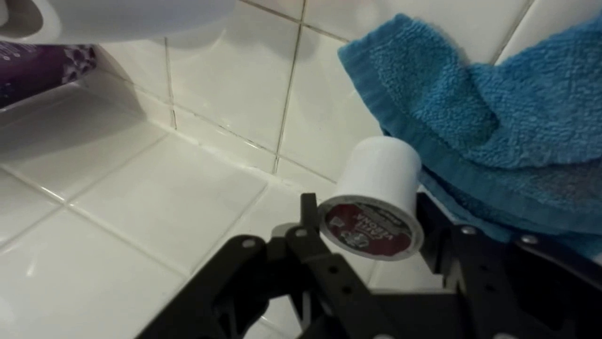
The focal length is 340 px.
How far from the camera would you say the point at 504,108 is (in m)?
0.162

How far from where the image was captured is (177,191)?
0.904 feet

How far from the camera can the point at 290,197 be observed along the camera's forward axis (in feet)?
0.965

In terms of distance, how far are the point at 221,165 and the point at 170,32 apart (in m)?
0.161

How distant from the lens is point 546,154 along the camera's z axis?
0.511ft

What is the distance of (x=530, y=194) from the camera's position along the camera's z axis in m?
0.172

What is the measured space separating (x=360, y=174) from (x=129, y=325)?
0.531 ft

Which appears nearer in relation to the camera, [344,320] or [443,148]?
[344,320]

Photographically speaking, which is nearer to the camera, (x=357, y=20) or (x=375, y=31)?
(x=375, y=31)

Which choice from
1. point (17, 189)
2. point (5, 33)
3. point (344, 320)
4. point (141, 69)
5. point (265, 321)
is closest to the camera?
point (344, 320)

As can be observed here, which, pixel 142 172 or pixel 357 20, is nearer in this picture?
pixel 357 20

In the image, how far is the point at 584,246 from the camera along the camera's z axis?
188 mm

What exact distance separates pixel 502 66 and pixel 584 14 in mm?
38

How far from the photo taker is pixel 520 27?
0.165m

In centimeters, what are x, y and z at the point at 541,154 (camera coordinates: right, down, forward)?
(10.8, -0.8, 15.8)

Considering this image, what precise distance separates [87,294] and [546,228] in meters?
0.266

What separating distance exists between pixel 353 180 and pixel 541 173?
0.093m

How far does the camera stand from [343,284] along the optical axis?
0.091m

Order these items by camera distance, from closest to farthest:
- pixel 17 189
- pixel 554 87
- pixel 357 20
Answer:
pixel 554 87 < pixel 357 20 < pixel 17 189

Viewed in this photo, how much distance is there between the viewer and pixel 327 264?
99mm

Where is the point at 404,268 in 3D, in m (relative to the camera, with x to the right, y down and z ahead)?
(0.076, 0.072, 0.259)

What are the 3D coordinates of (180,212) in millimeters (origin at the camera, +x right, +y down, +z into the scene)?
(-93, 31, 262)

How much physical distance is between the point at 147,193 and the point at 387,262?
0.628 feet
